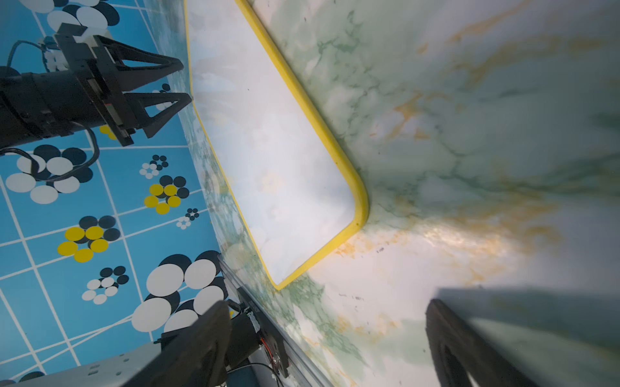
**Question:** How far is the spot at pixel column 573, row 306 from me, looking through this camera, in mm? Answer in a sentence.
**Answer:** Relative to the camera, the spot at pixel column 573, row 306 sits at a depth of 63 millimetres.

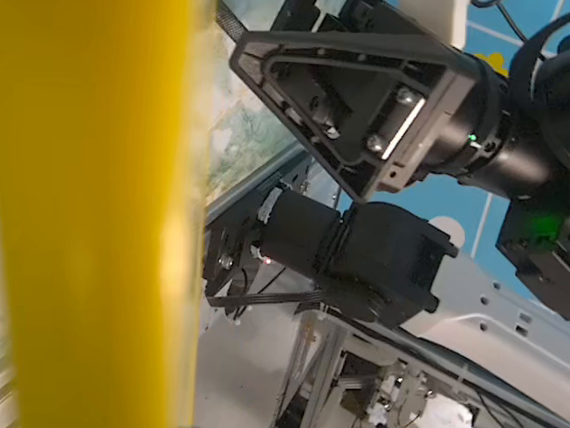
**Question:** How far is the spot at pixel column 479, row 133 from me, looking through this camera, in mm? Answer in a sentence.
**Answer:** Relative to the camera, the spot at pixel column 479, row 133 sits at a depth of 305 millimetres.

